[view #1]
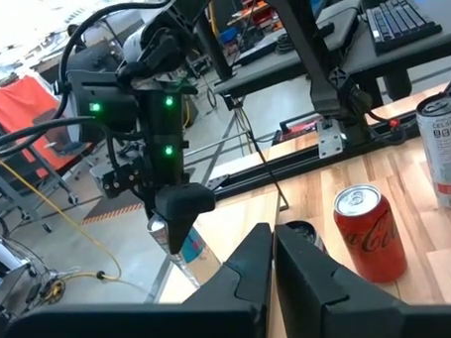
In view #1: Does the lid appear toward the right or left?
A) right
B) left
A)
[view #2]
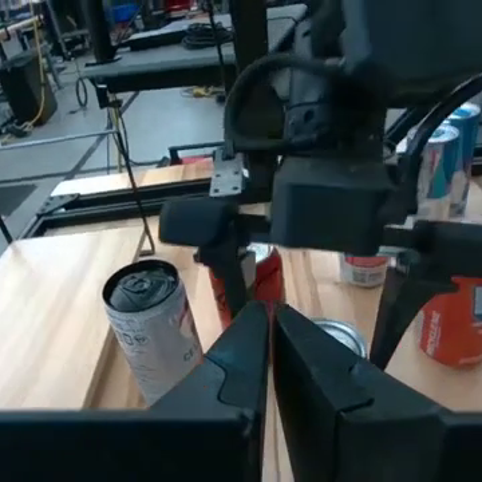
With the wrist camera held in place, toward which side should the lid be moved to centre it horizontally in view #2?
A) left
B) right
B)
